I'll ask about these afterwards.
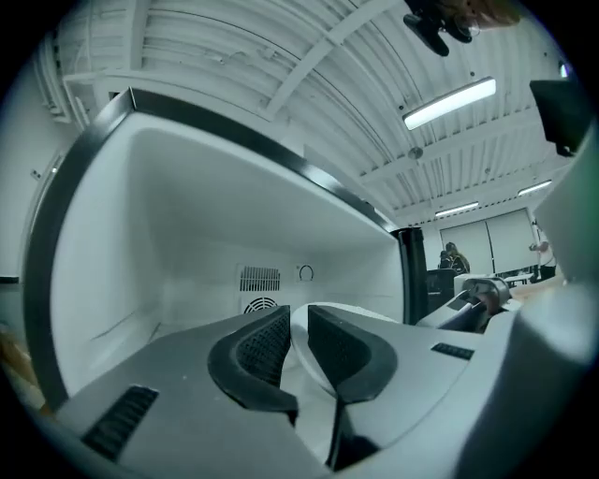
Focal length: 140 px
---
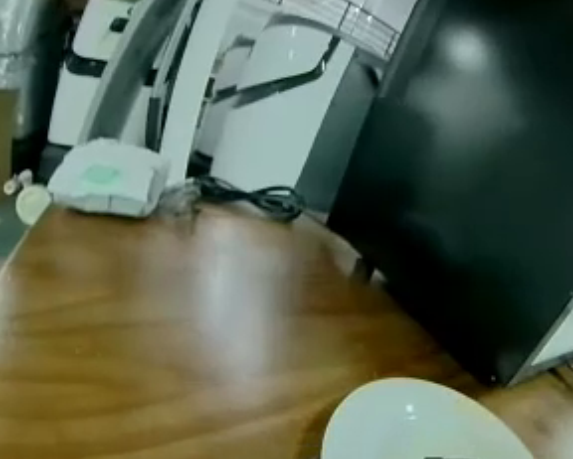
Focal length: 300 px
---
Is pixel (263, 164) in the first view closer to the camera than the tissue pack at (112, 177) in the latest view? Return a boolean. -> True
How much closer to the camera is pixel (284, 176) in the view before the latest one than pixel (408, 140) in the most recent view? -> 7.6 inches.
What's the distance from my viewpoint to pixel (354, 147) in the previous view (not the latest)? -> 77.2 inches.
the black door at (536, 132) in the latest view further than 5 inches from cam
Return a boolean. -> True
